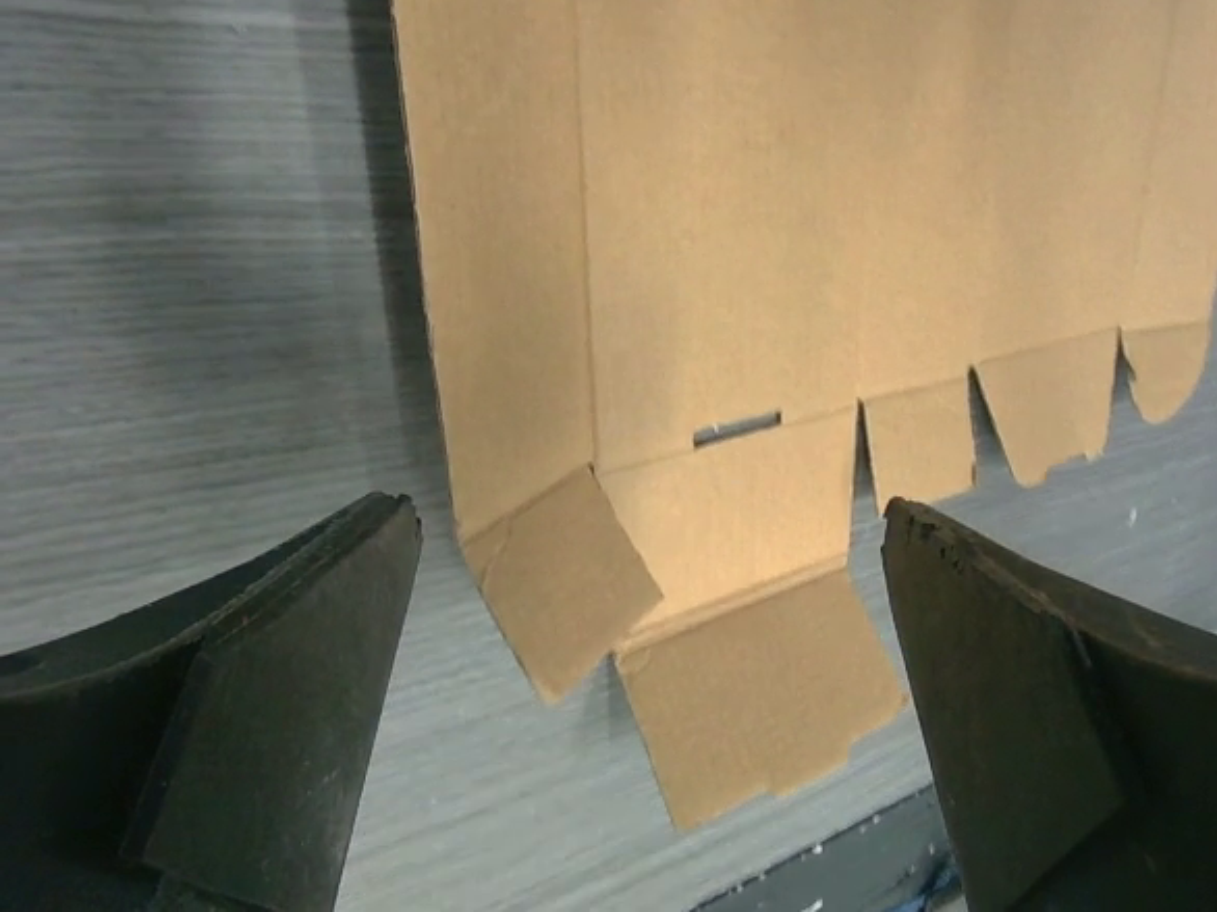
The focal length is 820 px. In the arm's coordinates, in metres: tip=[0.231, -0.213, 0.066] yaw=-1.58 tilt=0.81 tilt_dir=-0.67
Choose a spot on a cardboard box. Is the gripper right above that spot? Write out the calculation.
Cardboard box: pixel (769, 173)
Spot straight below the gripper: (538, 450)
Error right in the picture ≈ 0.067 m
Error up in the picture ≈ 0.062 m
Picture right, in the arm's axes = (cos(yaw), sin(yaw)) = (cos(-1.58), sin(-1.58)) = (-0.009, -1.000)
Picture up, in the arm's axes = (-sin(yaw), cos(yaw)) = (1.000, -0.009)
Move = error right · picture right + error up · picture up = 0.067 · (-0.009, -1.000) + 0.062 · (1.000, -0.009) = (0.061, -0.068) m
Target = tip + move = (0.231, -0.213) + (0.061, -0.068) = (0.292, -0.281) m
Distance to move = √(0.061² + (-0.068)²) = 0.091 m
Lined up (within 0.02 m)? 0.091 ≥ 0.02, so no
